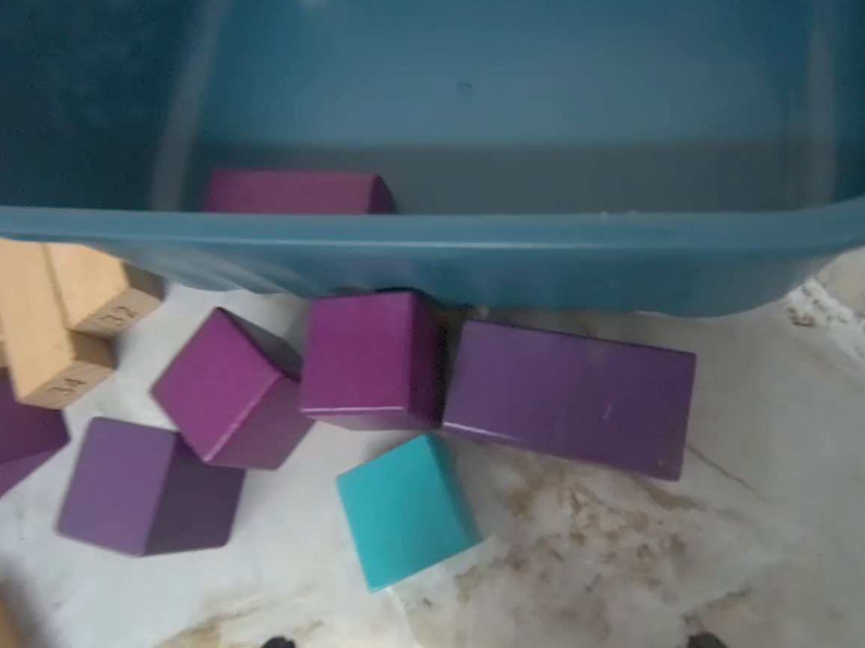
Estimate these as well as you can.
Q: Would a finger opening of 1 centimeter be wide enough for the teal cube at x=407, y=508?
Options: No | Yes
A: No
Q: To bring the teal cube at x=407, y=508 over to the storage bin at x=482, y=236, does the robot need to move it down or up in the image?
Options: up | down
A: up
